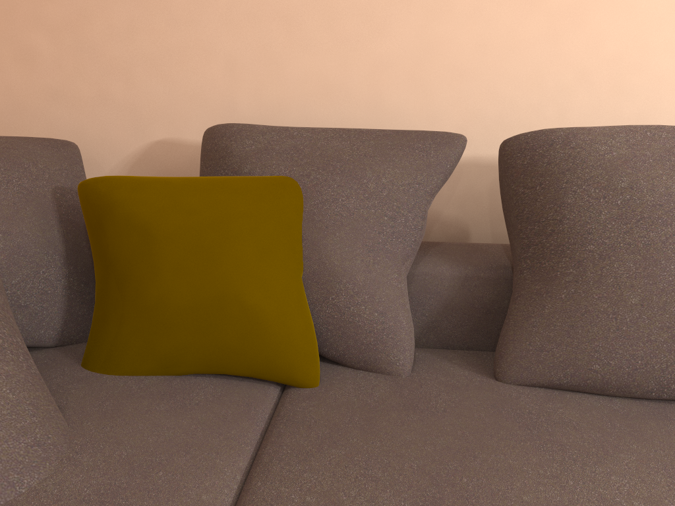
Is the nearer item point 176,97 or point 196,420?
point 196,420

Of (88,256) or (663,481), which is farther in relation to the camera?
(88,256)

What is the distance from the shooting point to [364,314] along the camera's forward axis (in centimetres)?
136

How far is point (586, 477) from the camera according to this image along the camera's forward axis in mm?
962

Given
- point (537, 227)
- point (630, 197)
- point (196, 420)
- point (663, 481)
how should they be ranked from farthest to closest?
point (537, 227), point (630, 197), point (196, 420), point (663, 481)

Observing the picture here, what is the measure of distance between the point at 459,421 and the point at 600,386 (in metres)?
0.34

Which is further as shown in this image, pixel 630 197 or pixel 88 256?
pixel 88 256

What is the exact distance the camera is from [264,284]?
1306mm

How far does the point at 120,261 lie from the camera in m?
1.33

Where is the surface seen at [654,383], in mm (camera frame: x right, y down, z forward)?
(657, 270, 1211)

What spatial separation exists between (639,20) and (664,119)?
11.8 inches

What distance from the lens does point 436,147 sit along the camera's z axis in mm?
1504

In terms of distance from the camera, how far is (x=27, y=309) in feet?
4.57

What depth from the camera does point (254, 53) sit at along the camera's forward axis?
184 centimetres

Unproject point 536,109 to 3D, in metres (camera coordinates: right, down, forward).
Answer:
(0.61, -0.44, 1.79)

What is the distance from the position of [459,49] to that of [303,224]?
79 centimetres

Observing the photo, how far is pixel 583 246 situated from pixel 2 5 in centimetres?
190

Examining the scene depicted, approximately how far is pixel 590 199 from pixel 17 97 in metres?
1.82

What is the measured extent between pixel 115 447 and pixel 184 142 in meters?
1.16

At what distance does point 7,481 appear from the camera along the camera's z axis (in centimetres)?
91

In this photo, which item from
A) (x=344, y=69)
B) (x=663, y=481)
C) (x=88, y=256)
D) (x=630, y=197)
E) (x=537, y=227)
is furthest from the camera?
(x=344, y=69)

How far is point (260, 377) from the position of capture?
1313 mm

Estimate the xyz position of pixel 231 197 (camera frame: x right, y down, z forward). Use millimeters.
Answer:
(-249, -130, 1378)
